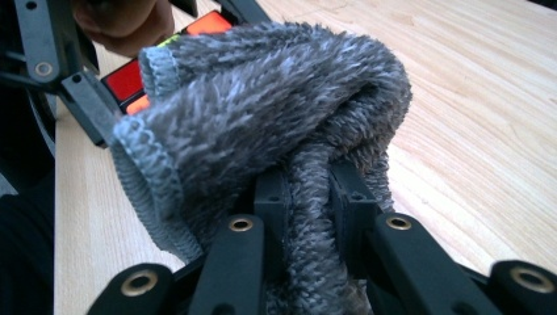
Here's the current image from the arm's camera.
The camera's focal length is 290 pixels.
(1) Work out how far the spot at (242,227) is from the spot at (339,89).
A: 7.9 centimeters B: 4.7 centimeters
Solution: B
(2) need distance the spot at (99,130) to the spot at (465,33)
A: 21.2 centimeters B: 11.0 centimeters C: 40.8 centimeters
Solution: C
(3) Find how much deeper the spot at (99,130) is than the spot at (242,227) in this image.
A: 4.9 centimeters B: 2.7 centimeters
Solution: B
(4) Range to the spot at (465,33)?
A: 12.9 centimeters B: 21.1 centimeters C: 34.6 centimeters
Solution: C
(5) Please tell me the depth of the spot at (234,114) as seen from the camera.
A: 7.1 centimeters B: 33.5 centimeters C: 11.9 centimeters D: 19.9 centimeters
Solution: A
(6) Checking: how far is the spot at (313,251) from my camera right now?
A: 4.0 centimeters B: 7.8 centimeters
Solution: B
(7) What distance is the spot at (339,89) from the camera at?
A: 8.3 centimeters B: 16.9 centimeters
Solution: A
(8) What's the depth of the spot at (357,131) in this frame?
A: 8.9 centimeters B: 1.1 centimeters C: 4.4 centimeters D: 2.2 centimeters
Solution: A
